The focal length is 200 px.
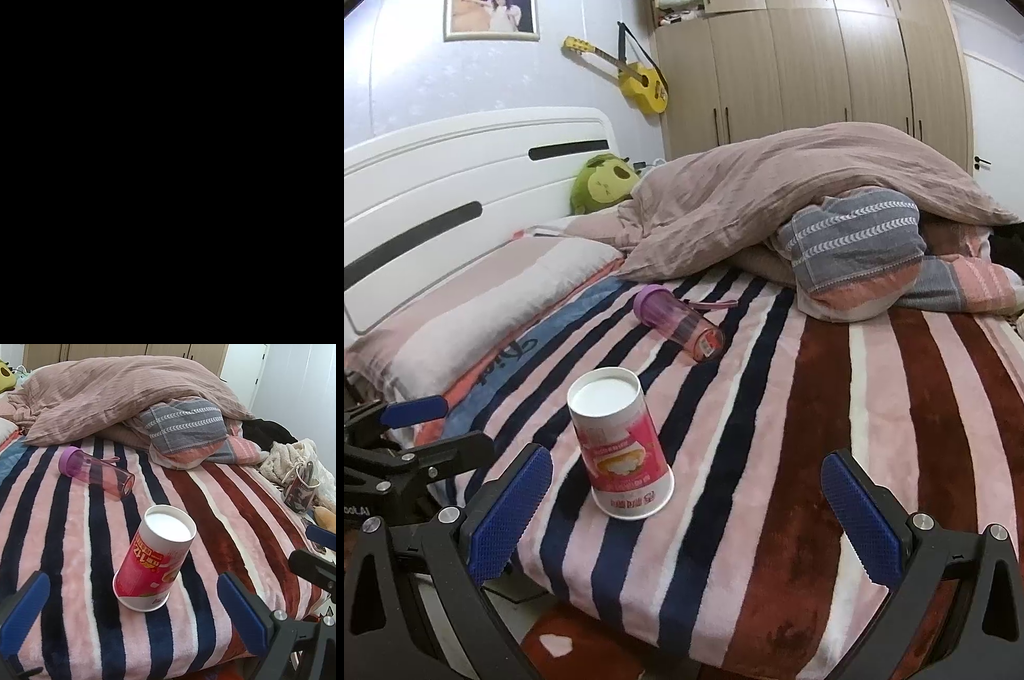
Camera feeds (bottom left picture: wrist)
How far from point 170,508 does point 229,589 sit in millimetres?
130

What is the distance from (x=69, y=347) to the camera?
1.291m

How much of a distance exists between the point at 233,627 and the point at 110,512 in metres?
0.295

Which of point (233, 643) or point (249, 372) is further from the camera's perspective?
point (249, 372)

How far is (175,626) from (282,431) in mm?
999

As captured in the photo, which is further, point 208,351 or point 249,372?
point 249,372

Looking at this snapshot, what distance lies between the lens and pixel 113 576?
0.266m

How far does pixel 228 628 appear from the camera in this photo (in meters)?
0.267

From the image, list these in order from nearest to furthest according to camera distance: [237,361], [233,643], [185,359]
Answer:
[233,643]
[185,359]
[237,361]

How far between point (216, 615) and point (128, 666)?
147 mm

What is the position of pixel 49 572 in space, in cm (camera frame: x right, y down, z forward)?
(-15.8, 8.4, 23.0)

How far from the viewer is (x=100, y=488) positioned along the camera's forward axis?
1.361 feet

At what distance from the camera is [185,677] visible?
360mm

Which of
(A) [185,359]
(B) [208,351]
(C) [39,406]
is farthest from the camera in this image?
(B) [208,351]

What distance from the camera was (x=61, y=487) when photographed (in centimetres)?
37.6

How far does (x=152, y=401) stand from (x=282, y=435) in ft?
2.250

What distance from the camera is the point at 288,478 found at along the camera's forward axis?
66.9cm

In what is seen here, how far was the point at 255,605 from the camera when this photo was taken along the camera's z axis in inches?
3.13

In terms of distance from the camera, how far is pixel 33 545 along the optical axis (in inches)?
9.93

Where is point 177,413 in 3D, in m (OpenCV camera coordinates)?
(0.037, -0.287, 0.541)

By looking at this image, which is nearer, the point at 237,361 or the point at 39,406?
the point at 39,406

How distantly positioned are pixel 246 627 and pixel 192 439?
1.767 ft

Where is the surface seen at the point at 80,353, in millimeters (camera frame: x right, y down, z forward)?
(-770, -1572, 1379)
